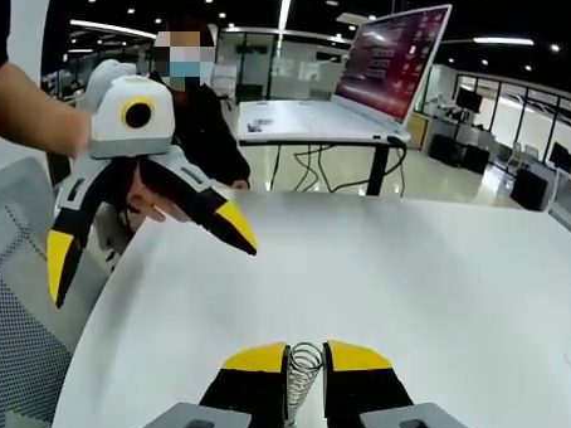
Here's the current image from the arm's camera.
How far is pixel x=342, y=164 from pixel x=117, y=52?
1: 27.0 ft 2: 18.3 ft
2
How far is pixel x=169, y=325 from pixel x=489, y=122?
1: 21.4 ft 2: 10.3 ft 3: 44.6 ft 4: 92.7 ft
1
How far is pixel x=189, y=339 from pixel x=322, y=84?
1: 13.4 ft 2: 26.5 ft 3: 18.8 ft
3
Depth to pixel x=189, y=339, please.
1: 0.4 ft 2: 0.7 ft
2
